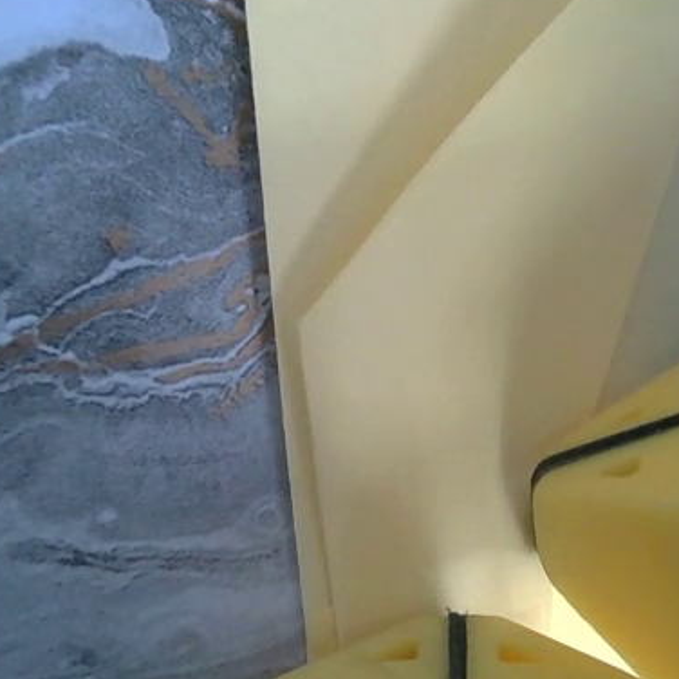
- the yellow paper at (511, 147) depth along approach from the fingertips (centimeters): 3
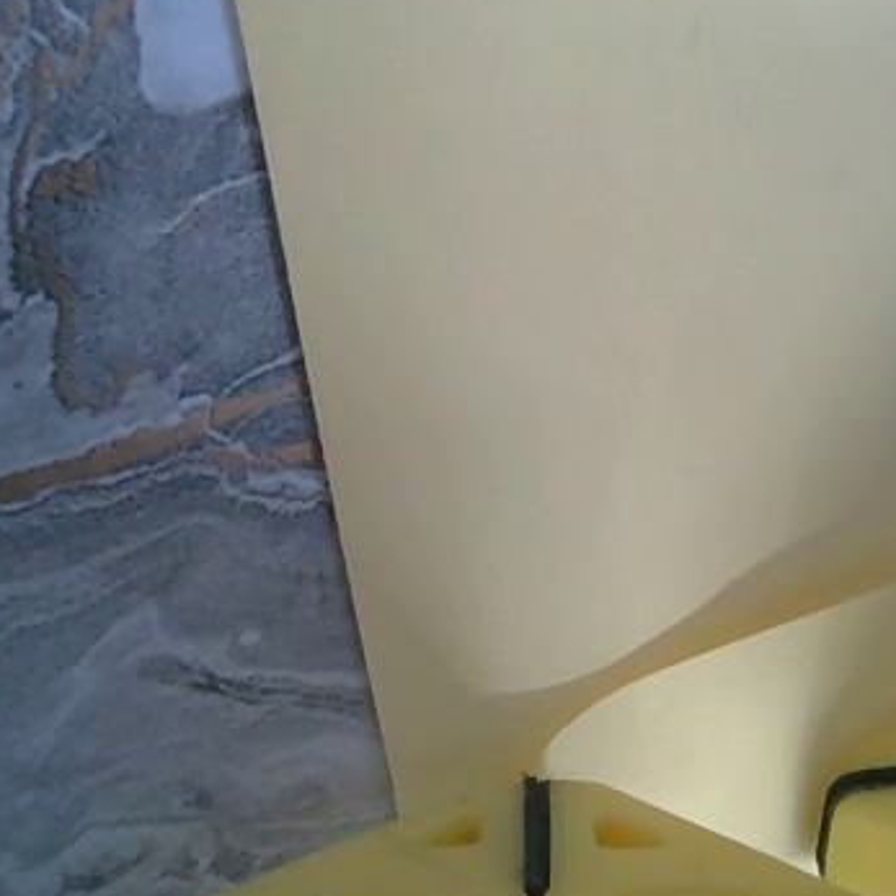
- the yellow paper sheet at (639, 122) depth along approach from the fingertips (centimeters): 3
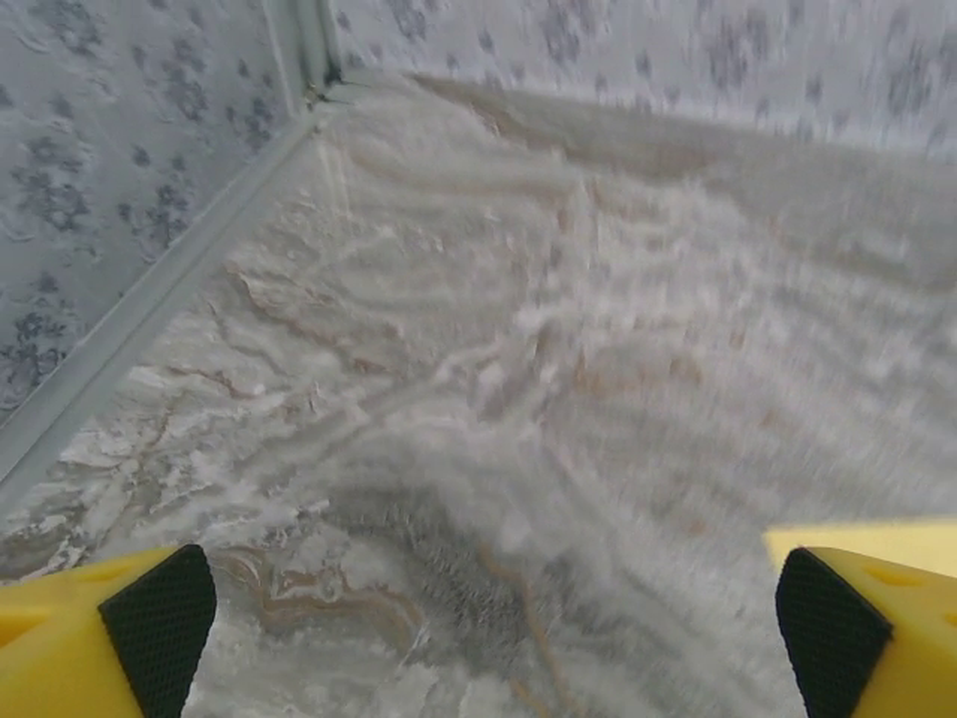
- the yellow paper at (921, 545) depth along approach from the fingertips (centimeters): 10
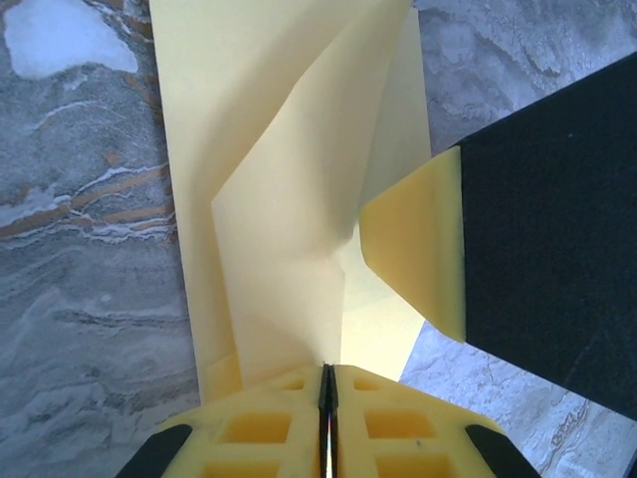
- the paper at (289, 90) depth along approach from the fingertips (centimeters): 4
